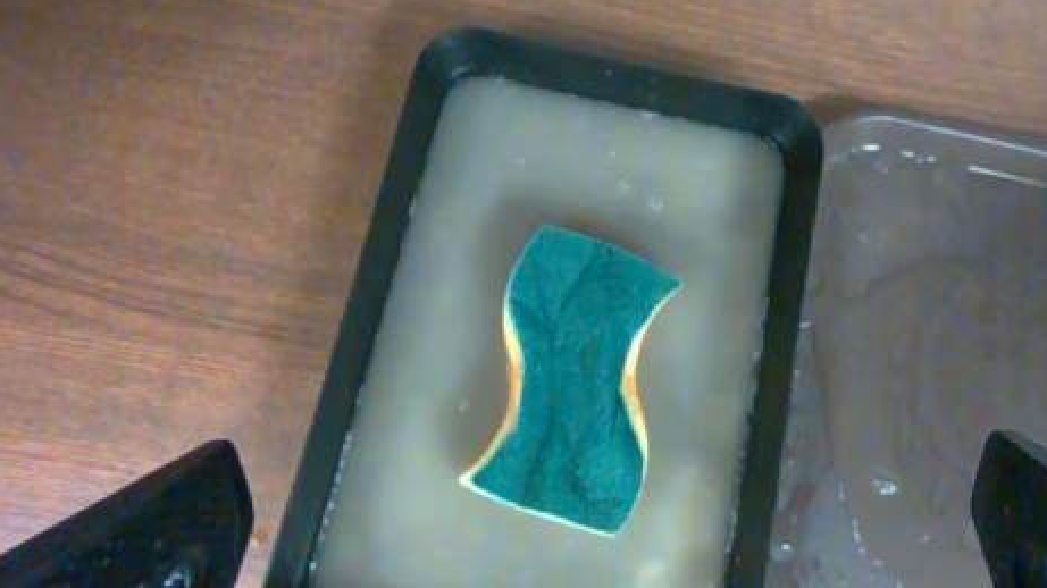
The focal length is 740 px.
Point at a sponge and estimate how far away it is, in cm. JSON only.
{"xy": [573, 378], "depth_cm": 30.6}
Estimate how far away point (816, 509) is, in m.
0.332
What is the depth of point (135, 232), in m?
0.339
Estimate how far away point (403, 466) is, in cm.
32.0
